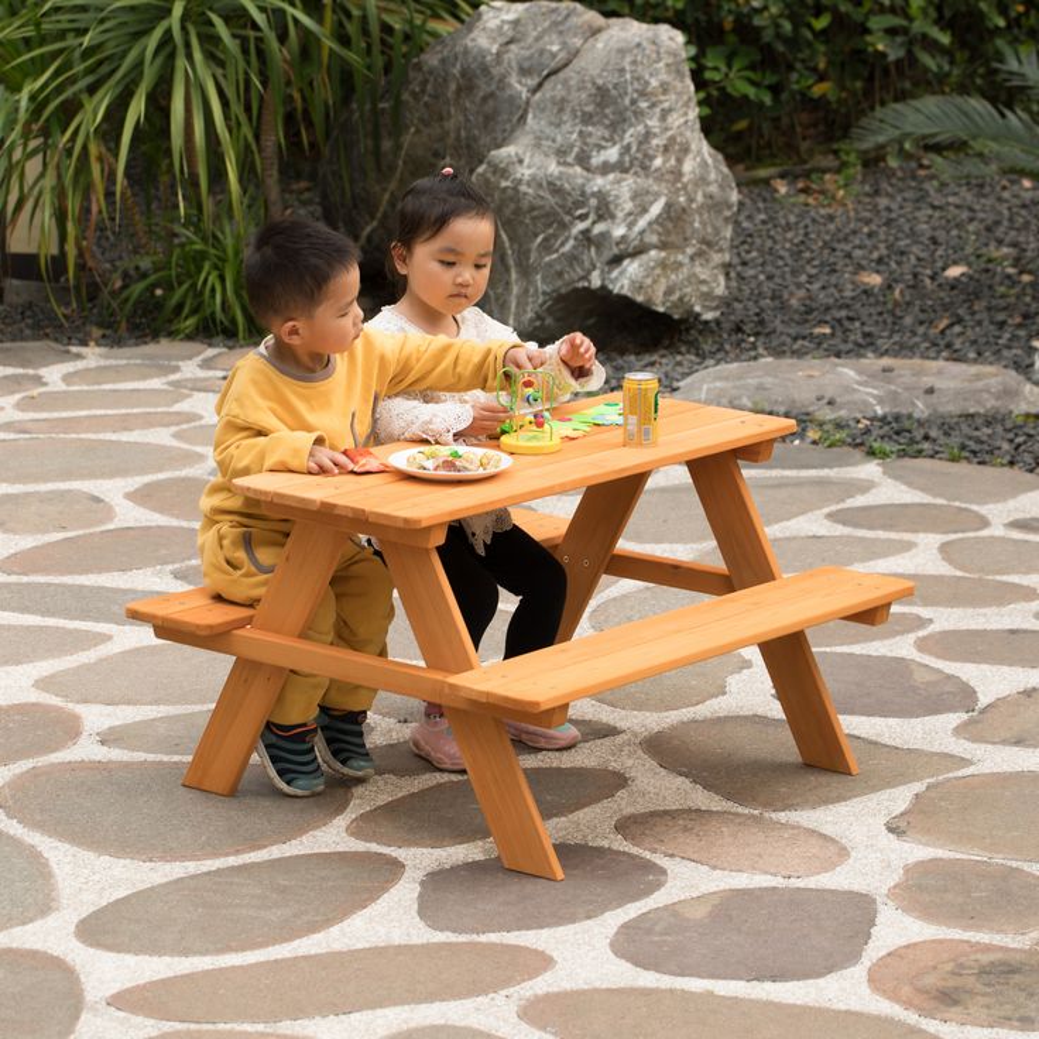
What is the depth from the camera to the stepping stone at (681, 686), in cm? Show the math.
Opposite edges: (603, 704), (746, 659)
Real size parallel to the image plane ~ 34.9 cm
Apparent size = sqrt((746 - 603)**2 + (704 - 659)**2) = 150 px
Focal length ~ 3220 px
Distance = focal length * real size / apparent size = 3220 * 34.9 / 150 = 749.2 cm
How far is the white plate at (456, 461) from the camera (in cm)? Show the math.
Opposite edges: (385, 463), (512, 463)
Real size parallel to the image plane ~ 23.6 cm
Apparent size = 512 - 385 = 127 px
Distance = focal length * real size / apparent size = 3220 * 23.6 / 127 = 598.4 cm
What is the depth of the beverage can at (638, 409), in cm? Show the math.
Opposite edges: (640, 372), (640, 445)
Real size parallel to the image plane ~ 14.6 cm
Apparent size = 445 - 372 = 73 px
Distance = focal length * real size / apparent size = 3220 * 14.6 / 73 = 644.0 cm
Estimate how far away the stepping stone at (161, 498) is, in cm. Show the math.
Opposite edges: (128, 493), (200, 499)
Real size parallel to the image plane ~ 22.8 cm
Apparent size = sqrt((200 - 128)**2 + (499 - 493)**2) = 72 px
Distance = focal length * real size / apparent size = 3220 * 22.8 / 72 = 1019.7 cm
